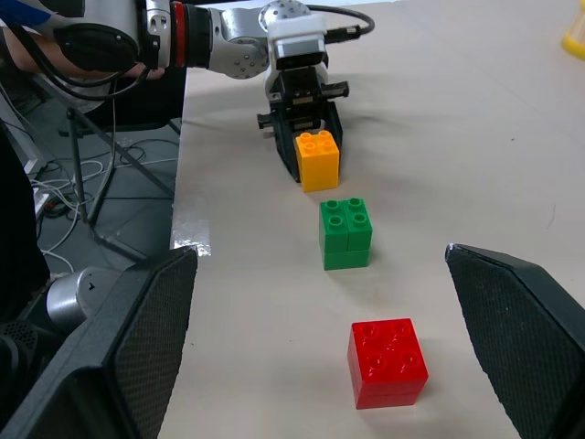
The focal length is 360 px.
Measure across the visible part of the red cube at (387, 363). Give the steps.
Physical span ≈ 4.3 cm
Edge pixels: (384, 320), (391, 406)
Span in the image = √((391 − 384)² + (406 − 320)²) = 86 px
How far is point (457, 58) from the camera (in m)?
0.493
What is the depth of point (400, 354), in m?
0.161
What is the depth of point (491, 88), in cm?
42.7
